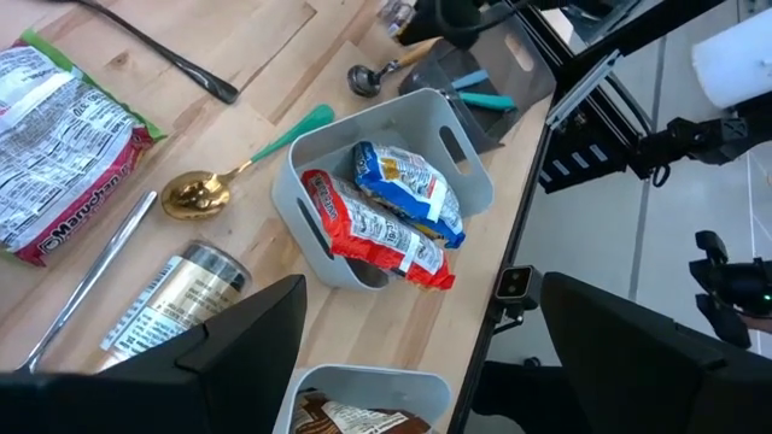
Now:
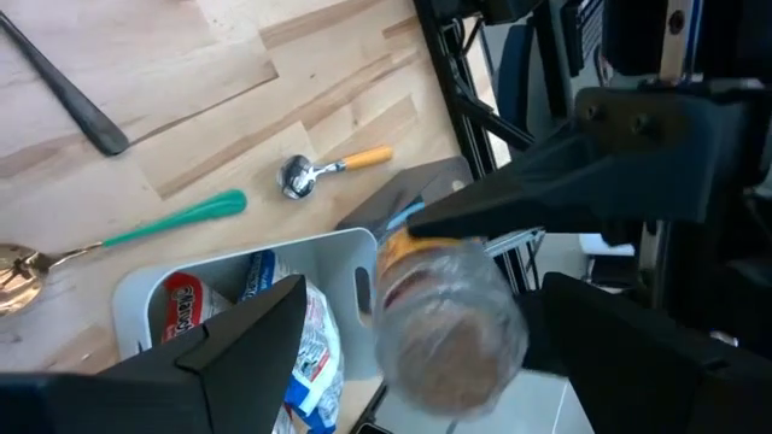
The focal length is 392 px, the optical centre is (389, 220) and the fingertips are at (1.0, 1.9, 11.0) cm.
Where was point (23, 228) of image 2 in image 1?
[203, 161]
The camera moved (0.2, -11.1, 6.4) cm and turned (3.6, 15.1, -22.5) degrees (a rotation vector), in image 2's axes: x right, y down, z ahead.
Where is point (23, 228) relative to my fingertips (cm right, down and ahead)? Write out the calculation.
Same point in image 1: (203, 161)
Lens distortion: small
Without the rotation = (203, 161) rotated by (-3.6, -15.1, 22.5) degrees = (103, 79)
Parallax in y = 79 - 228 = -149 px
Pixels from centre = 79 - 220 = -141 px
Depth = (focal length * move down - pixels from centre * move ahead) / parallax = (392 * (-11.1) - (-141) * 6.4) / (-149) = (-4351.2 - (-902.4)) / (-149) = -3448.8 / (-149) = 23.1 cm
Right of the camera ~ -21.9 cm
Down from the camera ~ 0.5 cm
Offset = (right, down, depth) - fingertips = (-21.9, 0.5, 23.1) - (1.0, 1.9, 11.0) = (-22.9, -1.4, 12.1) cm
Between the fingers? no
